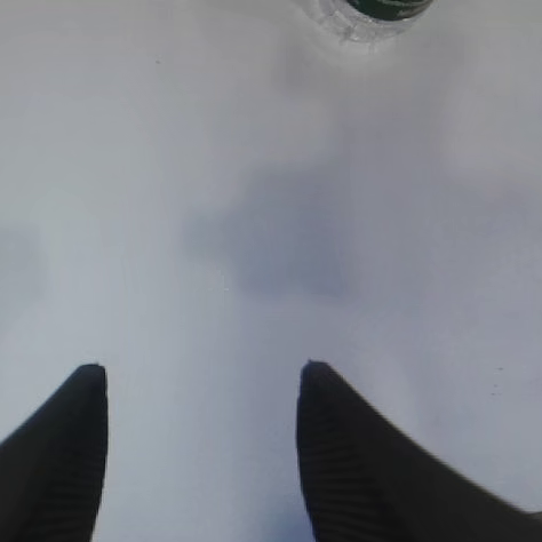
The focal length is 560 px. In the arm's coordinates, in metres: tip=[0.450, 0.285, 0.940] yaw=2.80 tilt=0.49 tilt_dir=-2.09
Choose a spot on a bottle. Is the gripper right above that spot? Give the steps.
Bottle: at (366, 22)
Spot straight below the gripper: (167, 354)
Error right in the image ≈ 0.096 m
Error up in the image ≈ 0.168 m
Image right, in the arm's axes = (cos(yaw), sin(yaw)) = (cos(2.80), sin(2.80)) = (-0.942, 0.335)
Image up, in the arm's axes = (-sin(yaw), cos(yaw)) = (-0.335, -0.942)
Move = error right × image right + error up × image up = 0.096 × (-0.942, 0.335) + 0.168 × (-0.335, -0.942) = (-0.147, -0.126) m
Goal = tip + move = (0.450, 0.285) + (-0.147, -0.126) = (0.303, 0.159) m
Distance to move = √((-0.147)² + (-0.126)²) = 0.194 m
Lined up (within 0.02 m)? 0.194 ≥ 0.02, so no
